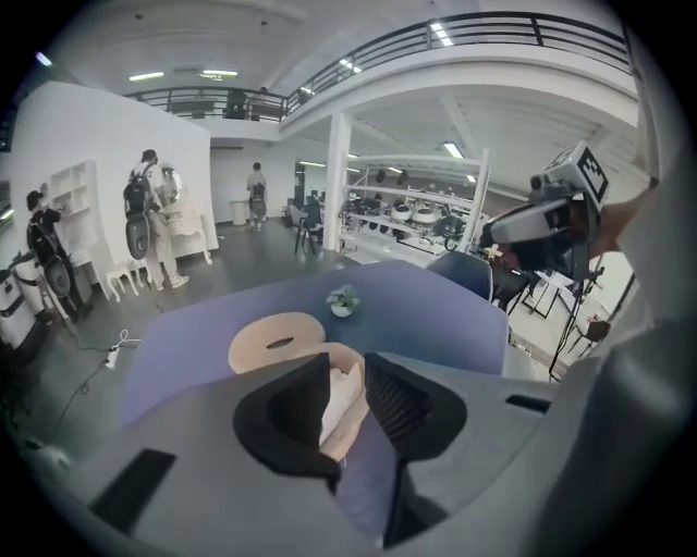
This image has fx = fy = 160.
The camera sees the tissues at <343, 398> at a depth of 0.7 feet.
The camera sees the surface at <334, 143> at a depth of 7.2 feet.
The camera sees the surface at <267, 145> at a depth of 12.9 feet.
